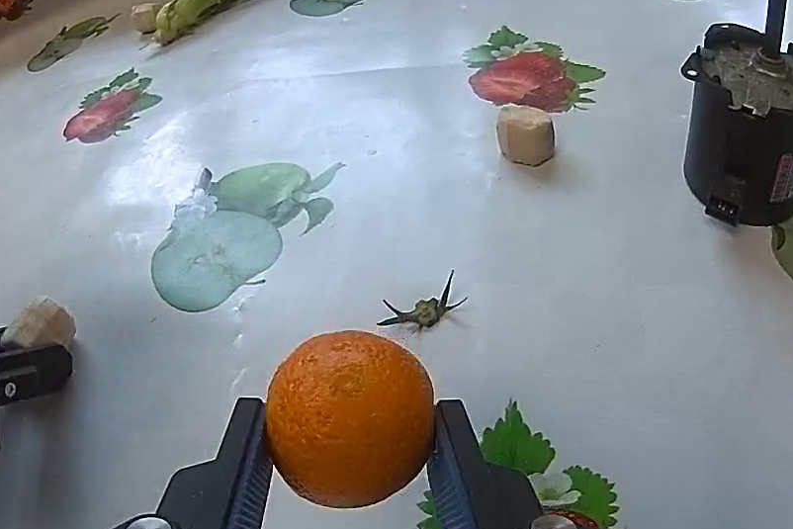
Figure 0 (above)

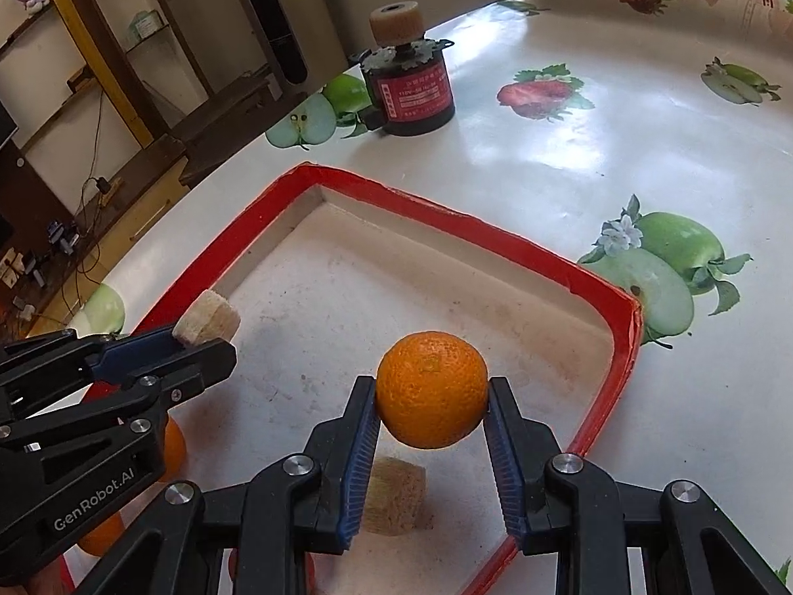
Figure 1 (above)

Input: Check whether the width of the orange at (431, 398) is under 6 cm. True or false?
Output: True
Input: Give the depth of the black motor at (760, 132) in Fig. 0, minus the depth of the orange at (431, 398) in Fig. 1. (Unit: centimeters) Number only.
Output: 7.6
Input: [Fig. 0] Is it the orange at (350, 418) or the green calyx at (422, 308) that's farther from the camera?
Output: green calyx
